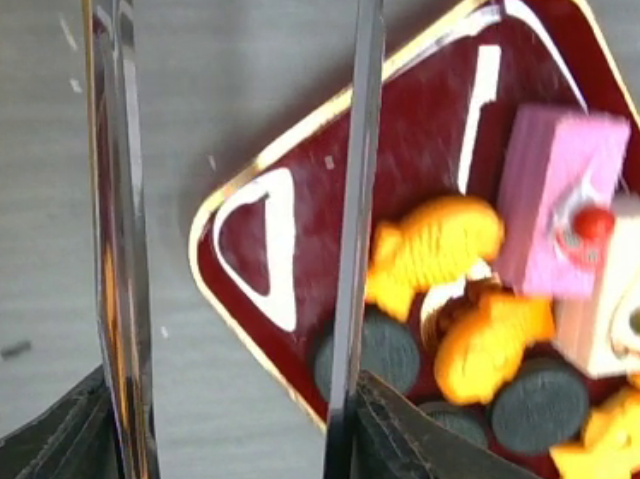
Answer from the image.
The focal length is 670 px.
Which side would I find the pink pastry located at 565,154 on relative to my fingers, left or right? right
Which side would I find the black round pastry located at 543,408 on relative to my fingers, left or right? right
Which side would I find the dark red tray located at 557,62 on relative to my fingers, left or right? right
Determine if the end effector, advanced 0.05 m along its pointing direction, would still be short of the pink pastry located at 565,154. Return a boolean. true
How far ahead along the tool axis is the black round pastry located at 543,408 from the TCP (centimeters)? 6.8 cm
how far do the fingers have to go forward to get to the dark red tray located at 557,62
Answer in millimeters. 145 mm
